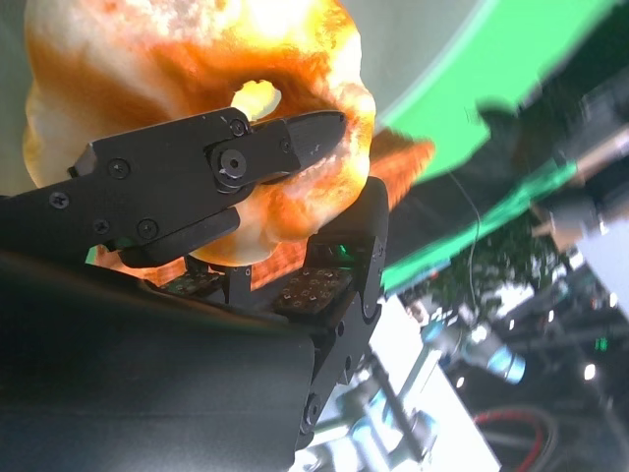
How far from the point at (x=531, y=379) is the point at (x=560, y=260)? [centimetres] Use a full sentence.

In the real scene, the point at (x=560, y=260) and the point at (x=531, y=379) are separated by 169.0 cm, point to point.

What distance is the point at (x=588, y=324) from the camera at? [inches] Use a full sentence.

Looking through the camera, the point at (x=588, y=324) is about 185.3 in away.

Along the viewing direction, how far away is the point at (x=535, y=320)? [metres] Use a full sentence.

In this image, the depth of the point at (x=535, y=320) is roughly 4.833 m.

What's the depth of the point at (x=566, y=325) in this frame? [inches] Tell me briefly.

The depth of the point at (x=566, y=325) is 188.3 in.

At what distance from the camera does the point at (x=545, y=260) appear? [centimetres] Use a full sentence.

From the lens, the point at (x=545, y=260) is about 418.8 cm away.

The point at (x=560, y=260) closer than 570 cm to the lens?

yes

